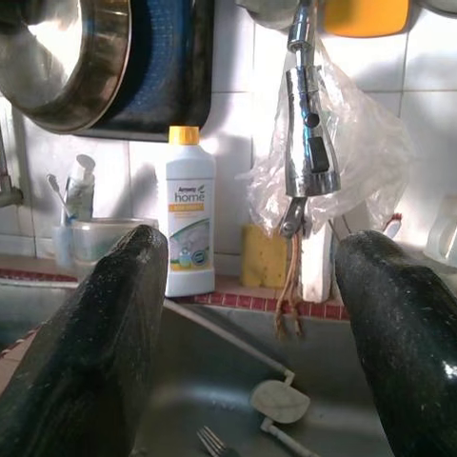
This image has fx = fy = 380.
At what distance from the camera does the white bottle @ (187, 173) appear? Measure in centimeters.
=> 49.5 cm.
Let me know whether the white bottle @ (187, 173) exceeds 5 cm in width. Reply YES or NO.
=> YES.
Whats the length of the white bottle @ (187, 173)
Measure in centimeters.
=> 22.8 cm.
